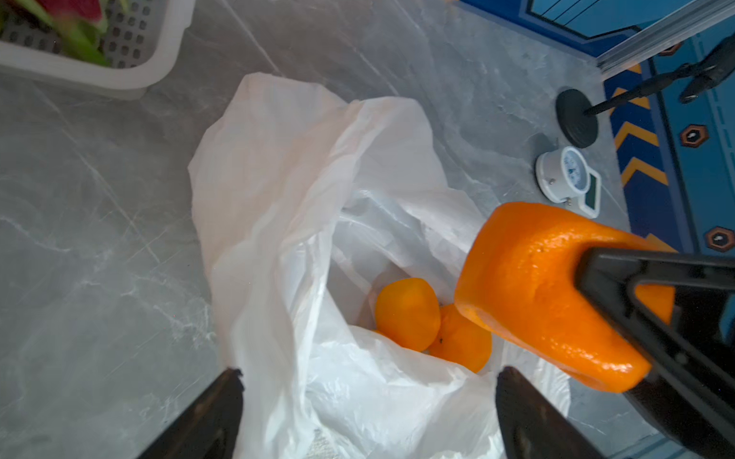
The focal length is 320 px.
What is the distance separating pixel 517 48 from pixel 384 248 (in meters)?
0.475

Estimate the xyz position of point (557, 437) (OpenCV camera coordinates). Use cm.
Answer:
(3.9, 4.0, 6.9)

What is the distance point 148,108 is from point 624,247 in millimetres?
384

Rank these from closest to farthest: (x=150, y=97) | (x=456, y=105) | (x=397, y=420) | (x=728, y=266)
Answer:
(x=728, y=266)
(x=397, y=420)
(x=150, y=97)
(x=456, y=105)

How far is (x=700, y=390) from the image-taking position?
0.092 metres

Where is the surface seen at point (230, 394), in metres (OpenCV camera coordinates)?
(-0.037, 0.042, 0.091)

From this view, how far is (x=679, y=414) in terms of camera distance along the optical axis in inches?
5.58

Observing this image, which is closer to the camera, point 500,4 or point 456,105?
point 456,105

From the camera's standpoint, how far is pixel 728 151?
0.589 metres

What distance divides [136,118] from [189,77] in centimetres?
6.6

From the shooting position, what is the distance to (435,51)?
1.614 feet

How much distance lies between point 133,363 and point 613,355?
34.1cm

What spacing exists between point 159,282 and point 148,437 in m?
0.120

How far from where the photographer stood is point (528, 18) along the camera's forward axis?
62.0 cm

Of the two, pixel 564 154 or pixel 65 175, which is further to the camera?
pixel 564 154

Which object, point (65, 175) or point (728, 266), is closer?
point (728, 266)

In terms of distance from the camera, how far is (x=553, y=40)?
2.247ft

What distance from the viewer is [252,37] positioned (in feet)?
1.198

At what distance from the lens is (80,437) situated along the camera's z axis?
26.8 cm

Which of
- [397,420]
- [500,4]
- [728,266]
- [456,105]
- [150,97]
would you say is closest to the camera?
[728,266]

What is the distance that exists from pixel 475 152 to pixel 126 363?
48.9cm

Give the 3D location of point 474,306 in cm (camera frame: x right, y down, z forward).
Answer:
(4.3, 2.8, 13.0)

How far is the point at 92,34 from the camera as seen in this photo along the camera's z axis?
251 millimetres
